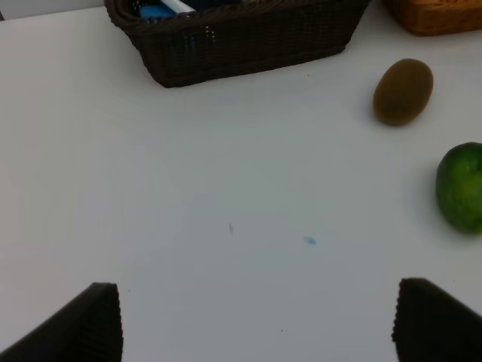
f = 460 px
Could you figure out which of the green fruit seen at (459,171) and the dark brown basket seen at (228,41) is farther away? The dark brown basket, it's more distant.
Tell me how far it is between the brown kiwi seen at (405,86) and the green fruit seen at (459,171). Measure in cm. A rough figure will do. 12 cm or so.
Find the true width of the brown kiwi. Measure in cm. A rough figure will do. 5 cm
